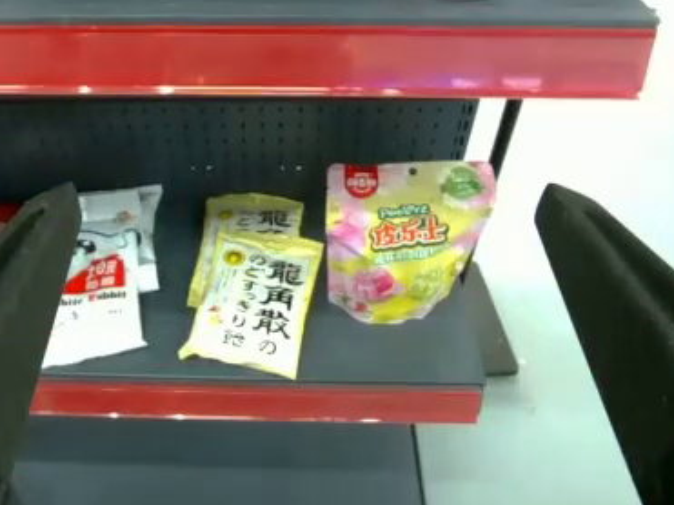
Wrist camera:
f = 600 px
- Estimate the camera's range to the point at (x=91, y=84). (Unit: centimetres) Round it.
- 34 cm
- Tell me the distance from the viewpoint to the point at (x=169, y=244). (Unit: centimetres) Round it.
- 78 cm
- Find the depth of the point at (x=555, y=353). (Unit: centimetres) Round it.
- 137 cm
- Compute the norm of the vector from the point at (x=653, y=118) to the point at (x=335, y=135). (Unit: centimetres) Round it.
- 161 cm
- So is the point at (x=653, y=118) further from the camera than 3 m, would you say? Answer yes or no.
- no
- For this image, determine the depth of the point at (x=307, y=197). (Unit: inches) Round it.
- 34 in
